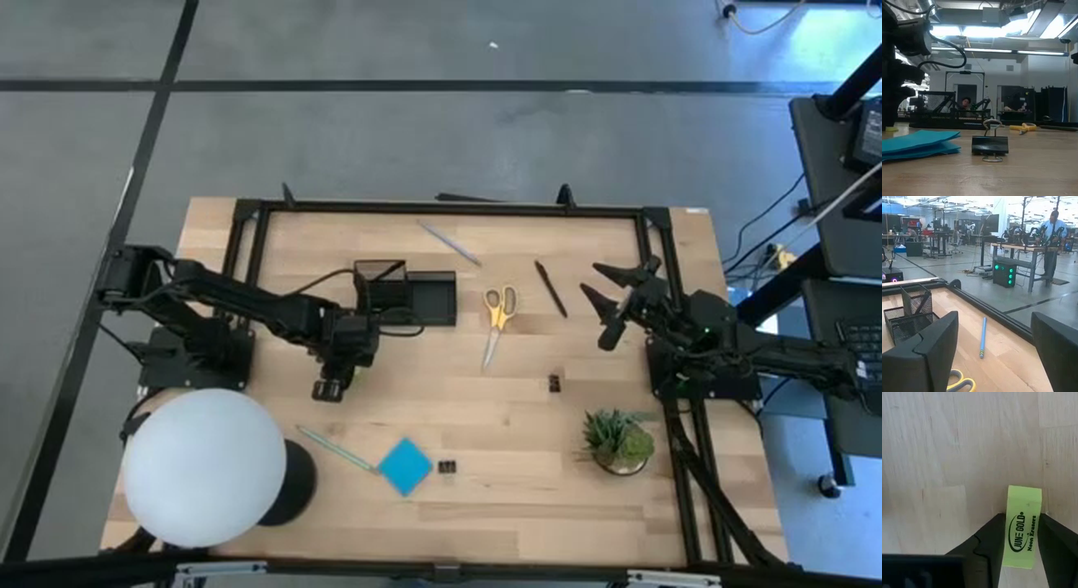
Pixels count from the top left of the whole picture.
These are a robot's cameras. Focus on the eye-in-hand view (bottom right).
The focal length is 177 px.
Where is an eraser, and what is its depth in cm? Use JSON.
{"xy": [1024, 527], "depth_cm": 9.8}
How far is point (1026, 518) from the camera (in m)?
0.10
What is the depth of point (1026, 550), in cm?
10.0
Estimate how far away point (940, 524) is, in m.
0.10
